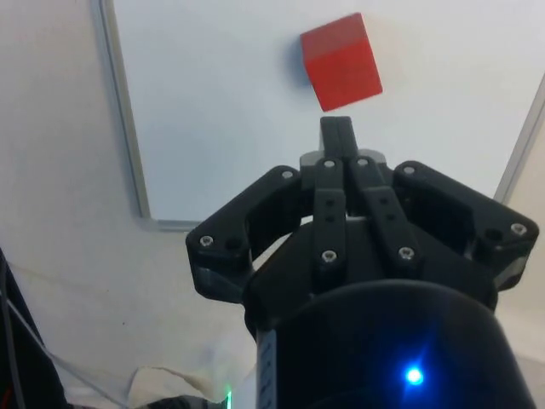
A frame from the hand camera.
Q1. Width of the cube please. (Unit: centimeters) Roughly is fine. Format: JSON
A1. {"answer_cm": 5}

